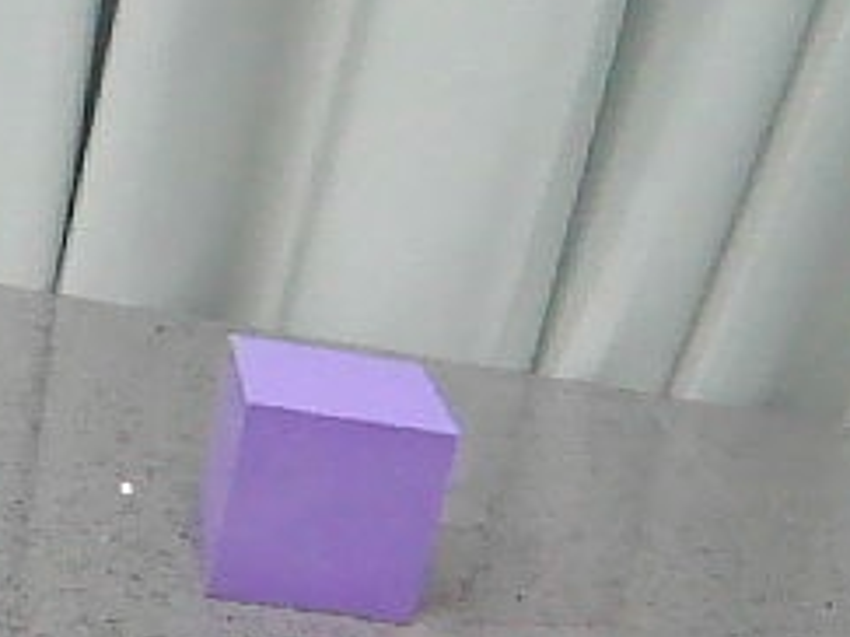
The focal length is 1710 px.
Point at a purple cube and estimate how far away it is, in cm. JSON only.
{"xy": [334, 442], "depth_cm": 46.8}
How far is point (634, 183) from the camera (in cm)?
73.2
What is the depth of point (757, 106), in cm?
72.1
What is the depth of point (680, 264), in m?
0.74
